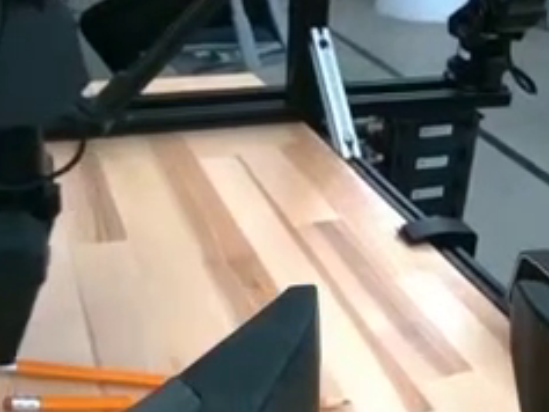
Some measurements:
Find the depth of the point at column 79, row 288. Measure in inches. 21.3 in.
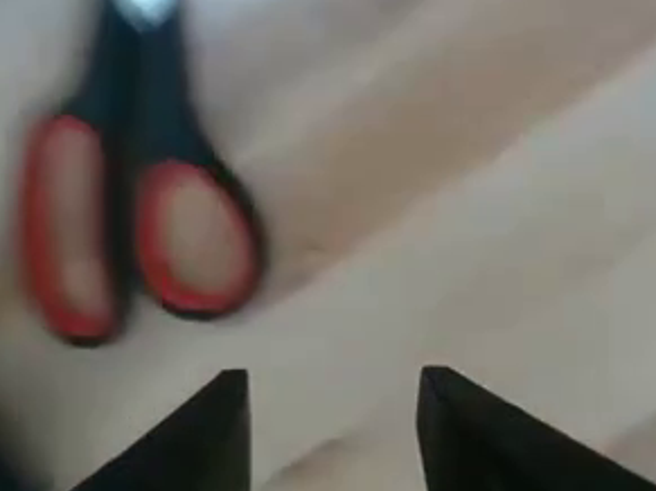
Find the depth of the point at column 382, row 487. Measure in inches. 9.1 in.
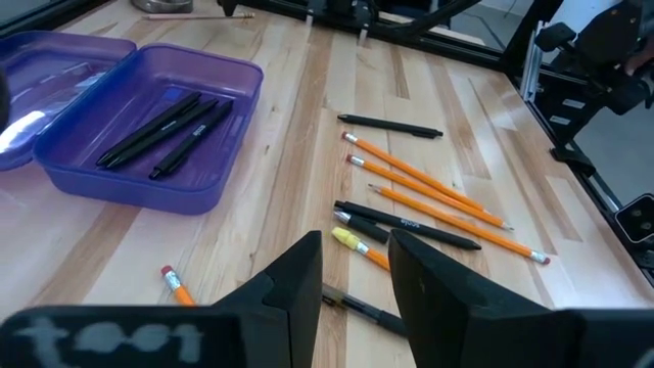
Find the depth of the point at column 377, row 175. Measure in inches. 14.2 in.
